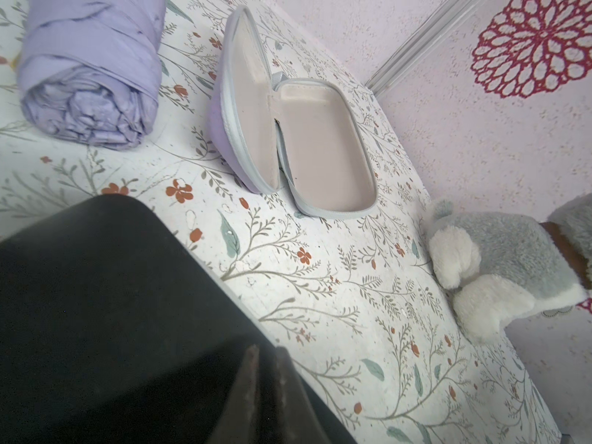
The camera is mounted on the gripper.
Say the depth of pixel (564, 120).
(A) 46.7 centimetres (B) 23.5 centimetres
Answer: (A)
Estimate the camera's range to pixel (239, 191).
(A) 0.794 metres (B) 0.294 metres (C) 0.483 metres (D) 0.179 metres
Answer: (D)
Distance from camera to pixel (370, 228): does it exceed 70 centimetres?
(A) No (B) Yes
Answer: (A)
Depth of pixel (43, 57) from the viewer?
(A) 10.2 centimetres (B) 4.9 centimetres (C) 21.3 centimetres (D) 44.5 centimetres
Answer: (A)
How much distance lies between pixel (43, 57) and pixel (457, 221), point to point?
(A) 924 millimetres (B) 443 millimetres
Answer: (B)
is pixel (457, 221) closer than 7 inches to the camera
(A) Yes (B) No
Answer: (B)
